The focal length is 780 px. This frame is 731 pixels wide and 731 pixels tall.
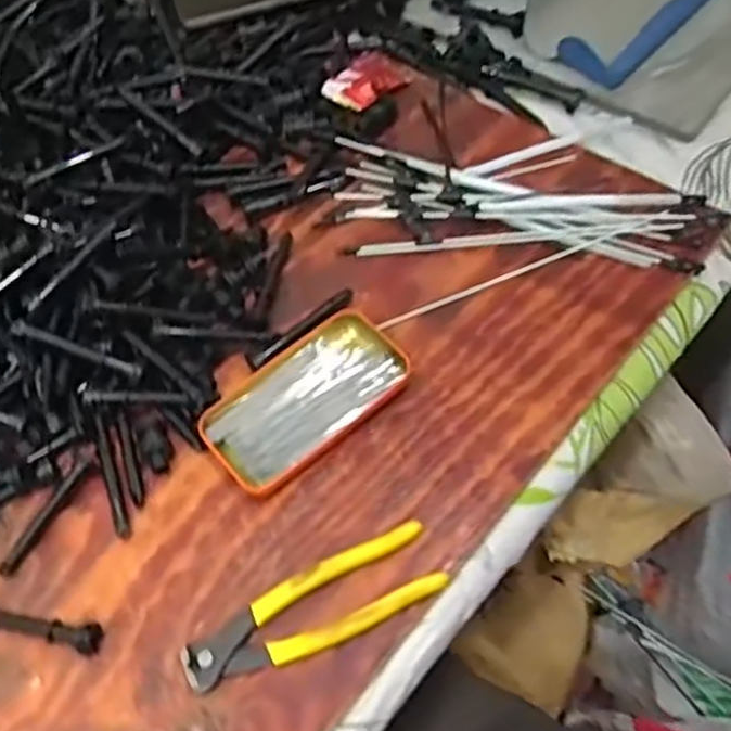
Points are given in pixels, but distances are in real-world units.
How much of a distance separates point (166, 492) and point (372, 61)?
431 mm

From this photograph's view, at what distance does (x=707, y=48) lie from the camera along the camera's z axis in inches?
27.43

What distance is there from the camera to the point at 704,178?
0.66 m

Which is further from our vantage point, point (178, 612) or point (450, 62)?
point (450, 62)

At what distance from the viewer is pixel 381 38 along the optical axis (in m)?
0.75

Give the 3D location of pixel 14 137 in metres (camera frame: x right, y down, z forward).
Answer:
(-0.310, -0.201, 0.680)

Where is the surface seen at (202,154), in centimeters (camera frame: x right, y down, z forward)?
(-13.9, -17.8, 66.3)

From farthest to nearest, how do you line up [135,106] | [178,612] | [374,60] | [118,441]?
[374,60] > [135,106] > [118,441] > [178,612]

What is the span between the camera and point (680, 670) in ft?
2.97

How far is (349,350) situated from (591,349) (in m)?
0.17

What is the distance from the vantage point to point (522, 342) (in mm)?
575

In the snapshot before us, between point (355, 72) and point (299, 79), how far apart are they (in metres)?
0.05

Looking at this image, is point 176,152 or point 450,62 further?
point 450,62

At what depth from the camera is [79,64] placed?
710 mm

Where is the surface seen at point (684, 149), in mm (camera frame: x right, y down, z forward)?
(256, -174, 666)

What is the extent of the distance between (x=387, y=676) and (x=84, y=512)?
231 millimetres

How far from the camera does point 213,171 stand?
65.4 cm

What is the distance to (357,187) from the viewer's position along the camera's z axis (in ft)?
2.13

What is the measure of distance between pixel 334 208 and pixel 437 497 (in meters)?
0.25

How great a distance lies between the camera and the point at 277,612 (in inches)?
18.69

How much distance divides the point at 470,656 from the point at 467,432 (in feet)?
1.59

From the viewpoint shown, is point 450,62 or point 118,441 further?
point 450,62

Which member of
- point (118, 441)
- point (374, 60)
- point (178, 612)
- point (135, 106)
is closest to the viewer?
point (178, 612)
